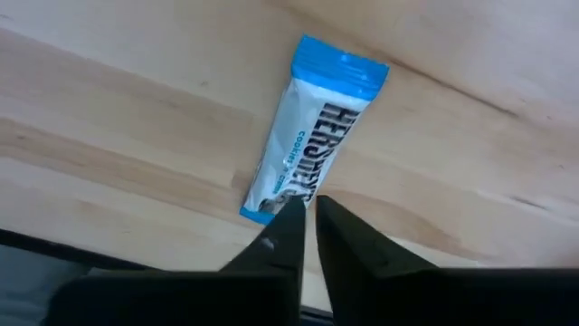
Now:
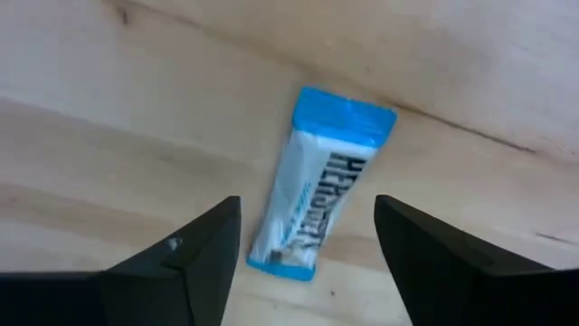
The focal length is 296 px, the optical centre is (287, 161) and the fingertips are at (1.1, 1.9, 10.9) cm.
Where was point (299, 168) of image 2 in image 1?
[294, 116]
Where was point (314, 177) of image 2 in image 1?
[308, 126]
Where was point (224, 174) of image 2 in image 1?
[224, 124]
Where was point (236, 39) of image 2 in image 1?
out of view
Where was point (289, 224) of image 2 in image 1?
[282, 173]
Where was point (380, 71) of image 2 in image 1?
[376, 25]
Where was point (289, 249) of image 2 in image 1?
[282, 199]
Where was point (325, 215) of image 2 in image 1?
[317, 165]
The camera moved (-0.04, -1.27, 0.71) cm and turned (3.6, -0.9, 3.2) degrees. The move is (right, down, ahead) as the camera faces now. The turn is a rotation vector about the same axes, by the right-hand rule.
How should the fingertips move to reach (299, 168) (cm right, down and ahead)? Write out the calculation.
Same point in image 1: (294, 116)
Lens distortion: small
With the camera's turn undone = (294, 116) rotated by (-3.6, 0.9, -3.2) degrees = (297, 134)
Parallax in y = 134 − 168 = -34 px
Pixels from centre = 134 − 161 = -27 px
Depth = (focal length × move down − pixels from centre × move ahead) ÷ parallax = (296 × (-1.27) − (-27) × 0.71) ÷ (-34) = (-375.92 − (-19.17)) ÷ (-34) = -356.75 ÷ (-34) = 10.5 cm
Right of the camera = (x − centre x) × depth ÷ focal length = (299 − 287) × 10.5 ÷ 296 = 0.4 cm
Down from the camera = (y − centre y) × depth ÷ focal length = (168 − 161) × 10.5 ÷ 296 = 0.2 cm
Offset = (right, down, depth) − fingertips = (0.4, 0.2, 10.5) − (1.1, 1.9, 10.9) = (-0.7, -1.7, -0.4) cm
Would the fingertips close on that exact spot? maybe
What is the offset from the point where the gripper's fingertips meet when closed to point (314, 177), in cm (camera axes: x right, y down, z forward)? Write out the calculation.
Same point in image 1: (308, 126)
Lens distortion: small
With the camera's turn undone = (308, 126) rotated by (-3.6, 0.9, -3.2) degrees = (311, 143)
Parallax in y = 143 − 177 = -34 px
Pixels from centre = 143 − 161 = -18 px
Depth = (focal length × move down − pixels from centre × move ahead) ÷ parallax = (296 × (-1.27) − (-18) × 0.71) ÷ (-34) = (-375.92 − (-12.78)) ÷ (-34) = -363.14 ÷ (-34) = 10.7 cm
Right of the camera = (x − centre x) × depth ÷ focal length = (314 − 287) × 10.7 ÷ 296 = 1.0 cm
Down from the camera = (y − centre y) × depth ÷ focal length = (177 − 161) × 10.7 ÷ 296 = 0.6 cm
Offset = (right, down, depth) − fingertips = (1.0, 0.6, 10.7) − (1.1, 1.9, 10.9) = (-0.1, -1.3, -0.2) cm
Would the fingertips close on that exact spot? maybe
